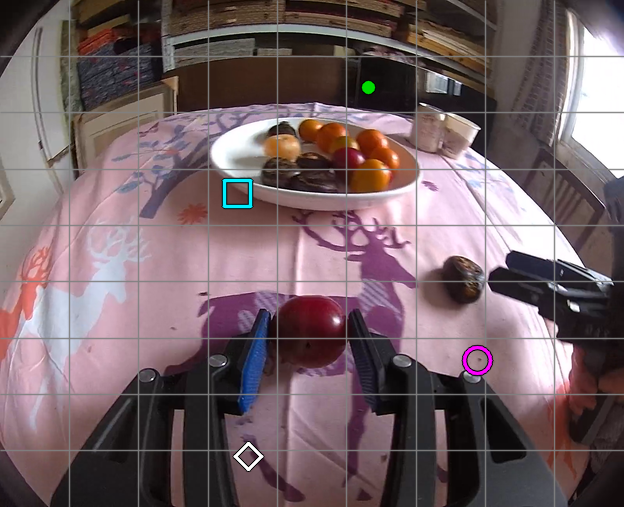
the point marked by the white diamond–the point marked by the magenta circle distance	6.5 inches
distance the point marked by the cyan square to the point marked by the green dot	41.1 inches
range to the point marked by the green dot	35.4 inches
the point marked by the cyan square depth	9.5 inches
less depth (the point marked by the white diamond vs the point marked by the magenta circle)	The point marked by the white diamond
